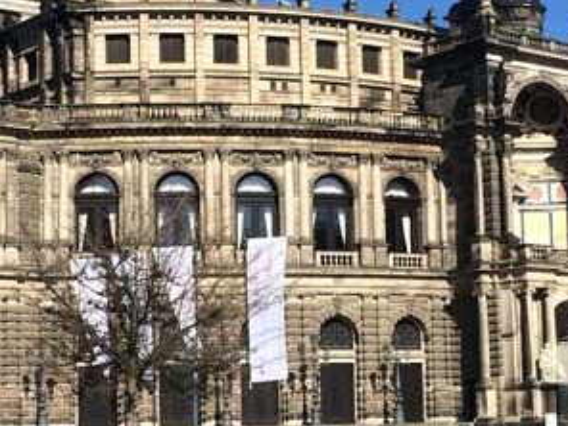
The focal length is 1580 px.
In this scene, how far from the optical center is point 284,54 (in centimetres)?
7626

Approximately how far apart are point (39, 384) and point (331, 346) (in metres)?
13.7

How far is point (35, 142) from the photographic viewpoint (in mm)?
70195

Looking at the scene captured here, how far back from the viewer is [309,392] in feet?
230

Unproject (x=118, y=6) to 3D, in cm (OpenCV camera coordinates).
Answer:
(-780, -969, 7389)

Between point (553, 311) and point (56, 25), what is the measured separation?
87.7 feet

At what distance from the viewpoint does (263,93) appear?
75.4 metres

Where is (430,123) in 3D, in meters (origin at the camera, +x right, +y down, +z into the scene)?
(7.04, -4.29, 75.87)

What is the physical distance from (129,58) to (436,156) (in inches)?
604

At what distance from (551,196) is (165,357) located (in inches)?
1889

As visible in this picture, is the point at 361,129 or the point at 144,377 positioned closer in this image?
the point at 144,377

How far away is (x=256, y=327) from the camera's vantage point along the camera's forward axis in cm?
6222

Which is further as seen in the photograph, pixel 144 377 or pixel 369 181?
pixel 369 181

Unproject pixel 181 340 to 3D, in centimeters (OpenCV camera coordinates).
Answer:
(-214, 266, 3281)

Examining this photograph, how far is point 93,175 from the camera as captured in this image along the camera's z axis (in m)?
70.9

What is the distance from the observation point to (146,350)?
32509 mm

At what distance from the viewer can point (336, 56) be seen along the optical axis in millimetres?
77696

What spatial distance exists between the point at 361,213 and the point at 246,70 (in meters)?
8.91

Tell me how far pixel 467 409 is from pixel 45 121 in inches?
931

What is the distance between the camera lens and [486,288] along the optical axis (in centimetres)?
7236
